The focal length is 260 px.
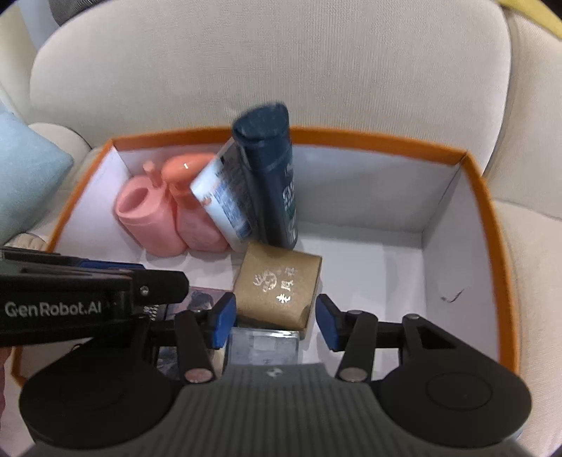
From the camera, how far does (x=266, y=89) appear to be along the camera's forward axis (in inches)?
10.73

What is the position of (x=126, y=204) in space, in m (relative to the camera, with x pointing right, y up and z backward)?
(-0.134, 0.029, -0.197)

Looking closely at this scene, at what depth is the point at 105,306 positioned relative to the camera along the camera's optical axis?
0.08m

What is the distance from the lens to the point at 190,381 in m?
0.05

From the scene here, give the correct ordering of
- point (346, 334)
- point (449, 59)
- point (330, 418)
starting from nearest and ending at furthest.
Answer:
1. point (330, 418)
2. point (346, 334)
3. point (449, 59)

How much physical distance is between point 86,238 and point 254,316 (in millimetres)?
151

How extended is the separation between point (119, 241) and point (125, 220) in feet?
0.13

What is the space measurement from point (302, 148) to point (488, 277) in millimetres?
145

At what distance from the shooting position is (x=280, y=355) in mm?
154

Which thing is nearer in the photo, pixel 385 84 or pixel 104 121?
pixel 385 84

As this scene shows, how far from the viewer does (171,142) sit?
17.2cm

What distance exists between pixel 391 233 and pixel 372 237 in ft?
0.07

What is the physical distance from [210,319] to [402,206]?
17.1cm

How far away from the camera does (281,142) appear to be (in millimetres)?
134

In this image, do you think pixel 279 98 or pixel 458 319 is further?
pixel 279 98

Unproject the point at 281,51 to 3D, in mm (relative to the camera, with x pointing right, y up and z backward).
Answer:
(1, 208, -239)

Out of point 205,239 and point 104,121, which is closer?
point 205,239

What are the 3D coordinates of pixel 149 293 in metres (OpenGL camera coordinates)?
(-0.060, -0.026, -0.107)

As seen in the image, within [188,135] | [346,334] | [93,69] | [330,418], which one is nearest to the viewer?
[330,418]

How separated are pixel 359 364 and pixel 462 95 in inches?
12.15

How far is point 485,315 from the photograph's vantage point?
0.11 m

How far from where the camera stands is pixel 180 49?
253 millimetres

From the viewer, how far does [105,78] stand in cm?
29.1
